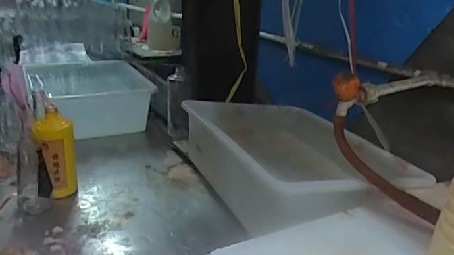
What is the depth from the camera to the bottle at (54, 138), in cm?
80.3
